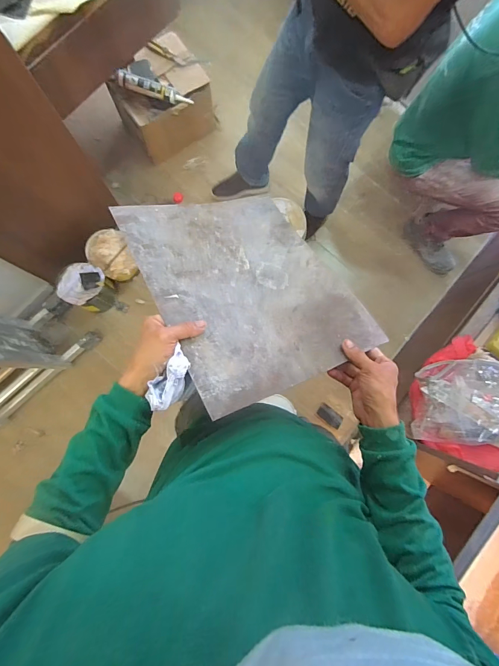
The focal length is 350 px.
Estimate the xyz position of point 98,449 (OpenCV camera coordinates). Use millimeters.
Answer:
(-183, 141, 421)

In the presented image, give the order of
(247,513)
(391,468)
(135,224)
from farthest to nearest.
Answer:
(135,224), (391,468), (247,513)

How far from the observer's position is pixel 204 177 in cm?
159.4

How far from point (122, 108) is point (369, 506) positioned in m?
1.65

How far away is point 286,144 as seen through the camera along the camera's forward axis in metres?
1.39

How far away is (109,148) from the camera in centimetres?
167.9

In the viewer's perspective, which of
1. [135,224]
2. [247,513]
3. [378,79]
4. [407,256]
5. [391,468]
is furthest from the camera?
[407,256]

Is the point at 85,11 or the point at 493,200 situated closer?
the point at 85,11

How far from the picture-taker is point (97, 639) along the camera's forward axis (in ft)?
0.62

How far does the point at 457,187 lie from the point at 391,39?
0.81 meters

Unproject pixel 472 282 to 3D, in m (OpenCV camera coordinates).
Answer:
(0.877, -0.198, 1.364)

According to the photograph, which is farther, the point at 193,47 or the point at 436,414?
the point at 193,47

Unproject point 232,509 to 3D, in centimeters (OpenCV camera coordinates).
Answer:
(-1.5, 15.8, 31.2)

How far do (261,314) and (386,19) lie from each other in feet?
1.67

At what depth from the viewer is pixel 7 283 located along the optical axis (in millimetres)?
1308

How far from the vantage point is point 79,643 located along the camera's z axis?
187mm

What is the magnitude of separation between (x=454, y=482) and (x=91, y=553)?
143.7cm

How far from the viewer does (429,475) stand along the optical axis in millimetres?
1417

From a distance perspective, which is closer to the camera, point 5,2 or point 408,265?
point 5,2

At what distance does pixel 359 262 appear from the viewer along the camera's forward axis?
162.8 centimetres

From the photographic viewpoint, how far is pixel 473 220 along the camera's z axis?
123.8cm

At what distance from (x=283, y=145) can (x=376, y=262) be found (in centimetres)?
66.3

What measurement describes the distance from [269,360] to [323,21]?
2.424 ft
